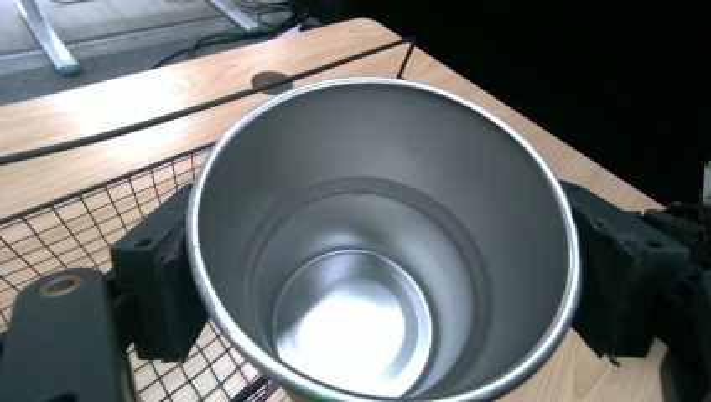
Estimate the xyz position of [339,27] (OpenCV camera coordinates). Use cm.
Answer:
(-2.5, -26.7, 55.6)

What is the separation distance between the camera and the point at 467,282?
0.346ft

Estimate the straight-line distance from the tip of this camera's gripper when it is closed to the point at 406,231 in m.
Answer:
0.03

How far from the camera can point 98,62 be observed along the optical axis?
4.696ft

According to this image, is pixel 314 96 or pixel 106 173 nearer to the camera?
pixel 314 96

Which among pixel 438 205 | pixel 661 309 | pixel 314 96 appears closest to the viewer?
pixel 661 309

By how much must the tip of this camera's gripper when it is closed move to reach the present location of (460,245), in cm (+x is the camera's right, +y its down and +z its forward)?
(2.6, 1.8, 0.1)

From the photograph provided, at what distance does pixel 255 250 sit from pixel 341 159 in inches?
1.35

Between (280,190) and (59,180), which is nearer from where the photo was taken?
(280,190)

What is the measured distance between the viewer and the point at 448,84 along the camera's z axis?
506mm

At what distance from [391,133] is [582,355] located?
28.3cm

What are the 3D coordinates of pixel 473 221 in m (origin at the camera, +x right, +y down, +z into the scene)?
(0.033, 0.006, 0.101)

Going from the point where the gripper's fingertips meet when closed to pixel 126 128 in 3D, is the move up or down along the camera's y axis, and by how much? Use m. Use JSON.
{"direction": "up", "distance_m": 0.032}

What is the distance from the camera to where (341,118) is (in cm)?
9.5

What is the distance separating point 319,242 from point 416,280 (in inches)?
1.43

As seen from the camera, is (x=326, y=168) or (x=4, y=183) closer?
(x=326, y=168)

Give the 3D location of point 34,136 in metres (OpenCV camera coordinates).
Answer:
(-0.285, -0.058, 0.320)

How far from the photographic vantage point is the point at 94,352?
5.2 cm

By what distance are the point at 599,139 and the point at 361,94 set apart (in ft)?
3.46

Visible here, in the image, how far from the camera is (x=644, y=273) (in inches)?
2.57

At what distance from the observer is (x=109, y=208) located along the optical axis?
11.39 inches

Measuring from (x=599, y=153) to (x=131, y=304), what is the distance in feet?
3.66

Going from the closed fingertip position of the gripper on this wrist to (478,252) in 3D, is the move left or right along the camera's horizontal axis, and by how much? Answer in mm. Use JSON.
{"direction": "right", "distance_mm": 30}

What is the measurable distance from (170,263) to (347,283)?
6.8cm

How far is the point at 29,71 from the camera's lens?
1328mm

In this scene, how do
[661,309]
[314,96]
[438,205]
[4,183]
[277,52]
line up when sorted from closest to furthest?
1. [661,309]
2. [314,96]
3. [438,205]
4. [4,183]
5. [277,52]

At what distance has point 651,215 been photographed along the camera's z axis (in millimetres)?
334
